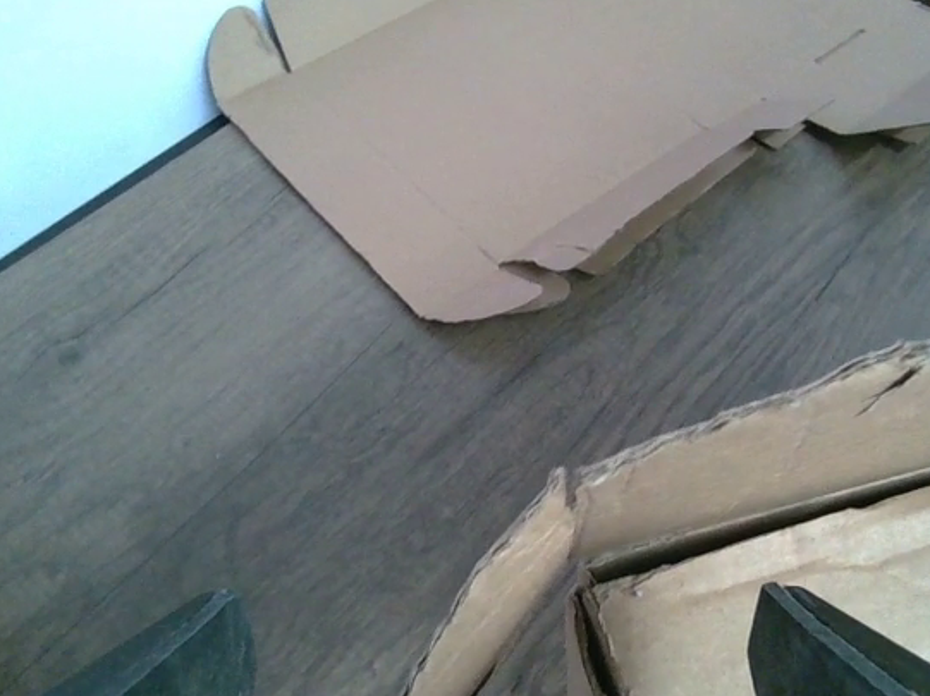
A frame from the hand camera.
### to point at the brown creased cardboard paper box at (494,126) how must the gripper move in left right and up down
Slide 0.4cm to the left and 3.9cm up.

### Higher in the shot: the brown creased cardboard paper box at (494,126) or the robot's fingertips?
The brown creased cardboard paper box at (494,126) is higher in the shot.

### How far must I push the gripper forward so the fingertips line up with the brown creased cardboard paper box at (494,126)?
Roughly 43.1cm ahead of the tips.

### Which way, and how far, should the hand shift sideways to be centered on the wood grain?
It comes to 17.0cm to the left.

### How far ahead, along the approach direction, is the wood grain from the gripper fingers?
Looks like 26.0cm.

